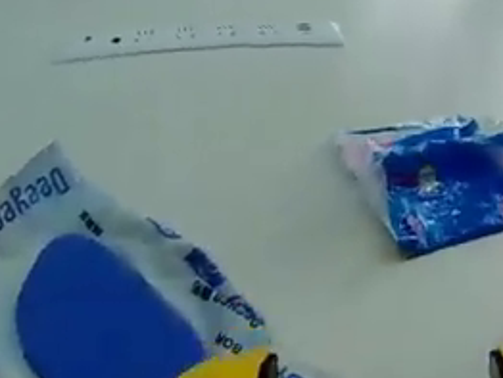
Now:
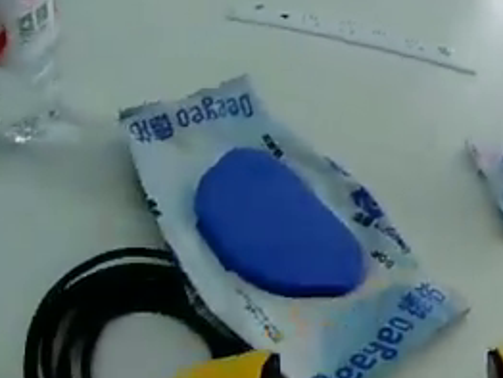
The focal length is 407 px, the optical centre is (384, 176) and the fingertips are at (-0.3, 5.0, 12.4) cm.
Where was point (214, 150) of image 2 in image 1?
[32, 249]
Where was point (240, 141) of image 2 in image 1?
[58, 227]
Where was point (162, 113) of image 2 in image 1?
out of view
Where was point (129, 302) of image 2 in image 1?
out of view
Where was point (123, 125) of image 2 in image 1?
out of view
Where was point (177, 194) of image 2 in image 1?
[1, 321]
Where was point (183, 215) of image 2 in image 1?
[8, 347]
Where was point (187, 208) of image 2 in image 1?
[11, 336]
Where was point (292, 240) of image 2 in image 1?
[120, 347]
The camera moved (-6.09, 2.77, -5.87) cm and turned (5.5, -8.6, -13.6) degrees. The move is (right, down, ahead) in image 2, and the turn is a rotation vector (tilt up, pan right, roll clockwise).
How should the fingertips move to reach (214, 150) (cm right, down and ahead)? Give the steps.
Same point in image 1: (32, 249)
Lens distortion: too large to triangulate
Estimated depth: about 23.1 cm
Right of the camera: about -10.3 cm
Down from the camera: about -1.5 cm
From the fingertips = (right, down, depth) - fingertips = (-10.3, -1.5, 23.1) - (-0.3, 5.0, 12.4) = (-10.0, -6.5, 10.7) cm
Would closing now pinch that exact spot? no
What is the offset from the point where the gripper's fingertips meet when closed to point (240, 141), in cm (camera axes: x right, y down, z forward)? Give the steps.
Same point in image 1: (58, 227)
Lens distortion: too large to triangulate
Estimated depth: about 24.8 cm
Right of the camera: about -9.2 cm
Down from the camera: about -2.2 cm
From the fingertips = (right, down, depth) - fingertips = (-9.2, -2.2, 24.8) - (-0.3, 5.0, 12.4) = (-8.9, -7.2, 12.4) cm
Would closing now pinch that exact spot? no
